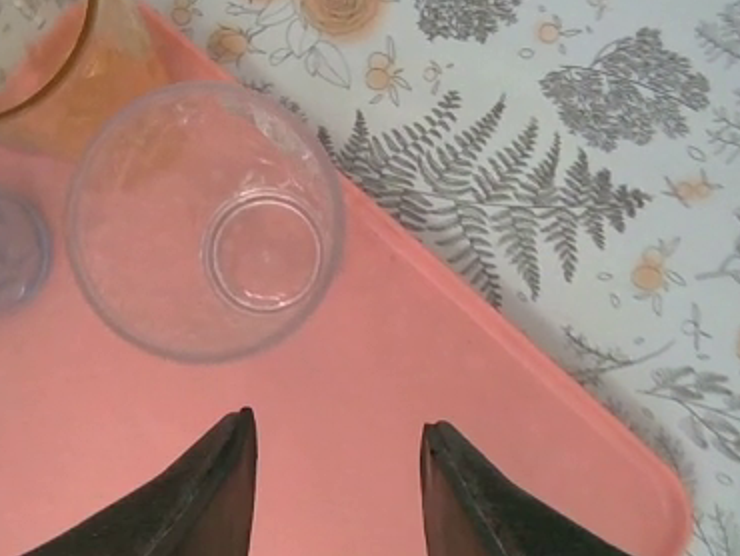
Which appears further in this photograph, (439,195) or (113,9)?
(439,195)

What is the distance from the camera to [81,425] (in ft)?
1.211

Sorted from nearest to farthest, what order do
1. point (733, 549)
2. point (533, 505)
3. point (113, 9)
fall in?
point (533, 505)
point (113, 9)
point (733, 549)

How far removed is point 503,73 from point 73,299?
229mm

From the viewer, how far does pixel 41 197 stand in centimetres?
37.3

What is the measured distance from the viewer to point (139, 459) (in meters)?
0.368

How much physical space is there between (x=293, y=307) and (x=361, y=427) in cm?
6.5

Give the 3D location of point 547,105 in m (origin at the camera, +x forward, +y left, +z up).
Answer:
(0.373, -0.082, 0.080)

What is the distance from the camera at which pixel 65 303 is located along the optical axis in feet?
1.217

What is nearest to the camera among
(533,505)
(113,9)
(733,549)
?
(533,505)

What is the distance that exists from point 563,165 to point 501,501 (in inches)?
11.55

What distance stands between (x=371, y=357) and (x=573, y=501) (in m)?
0.116

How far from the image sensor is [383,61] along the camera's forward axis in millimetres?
375

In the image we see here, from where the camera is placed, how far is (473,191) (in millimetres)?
372

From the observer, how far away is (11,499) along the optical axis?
368 mm

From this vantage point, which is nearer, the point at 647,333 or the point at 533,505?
the point at 533,505

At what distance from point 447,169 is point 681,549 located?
0.671ft

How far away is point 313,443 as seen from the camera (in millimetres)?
367

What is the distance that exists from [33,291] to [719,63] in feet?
1.099

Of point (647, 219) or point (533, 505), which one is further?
point (647, 219)

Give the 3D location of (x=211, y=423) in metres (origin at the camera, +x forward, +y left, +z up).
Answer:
(0.368, 0.076, -0.069)

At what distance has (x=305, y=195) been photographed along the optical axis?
36.7cm

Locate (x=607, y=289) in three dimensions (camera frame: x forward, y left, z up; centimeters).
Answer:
(37.0, -11.0, -0.6)
